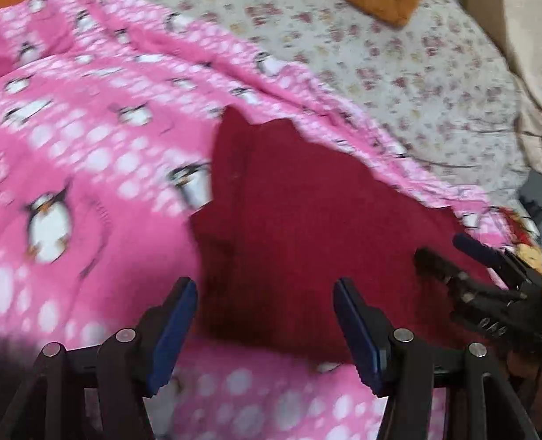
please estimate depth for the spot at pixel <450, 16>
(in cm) 42.2 centimetres.
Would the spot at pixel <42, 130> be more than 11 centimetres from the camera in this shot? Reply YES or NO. YES.
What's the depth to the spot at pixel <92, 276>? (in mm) 121 millimetres.
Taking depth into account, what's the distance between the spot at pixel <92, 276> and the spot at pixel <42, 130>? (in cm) 13.8 centimetres.
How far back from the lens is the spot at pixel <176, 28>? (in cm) 37.4 centimetres.
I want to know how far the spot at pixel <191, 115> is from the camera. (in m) 0.260 metres.
